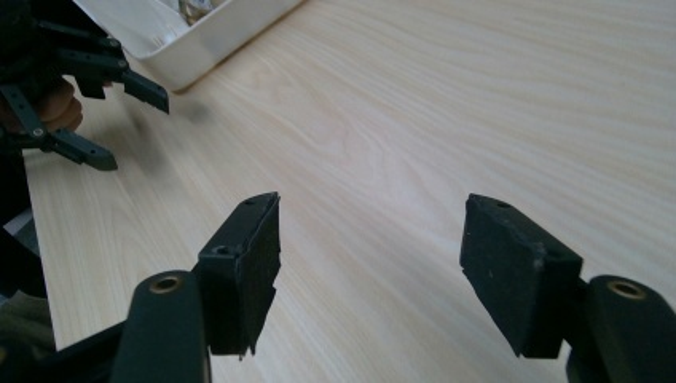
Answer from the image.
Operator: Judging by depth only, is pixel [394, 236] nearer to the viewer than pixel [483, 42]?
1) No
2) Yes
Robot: 2
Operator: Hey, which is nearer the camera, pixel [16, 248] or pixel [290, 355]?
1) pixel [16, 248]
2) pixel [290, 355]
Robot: 2
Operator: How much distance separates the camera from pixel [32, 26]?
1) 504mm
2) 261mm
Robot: 2
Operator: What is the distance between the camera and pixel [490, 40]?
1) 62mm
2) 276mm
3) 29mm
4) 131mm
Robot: 2
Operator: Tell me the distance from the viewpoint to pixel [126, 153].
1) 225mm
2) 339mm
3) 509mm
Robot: 2
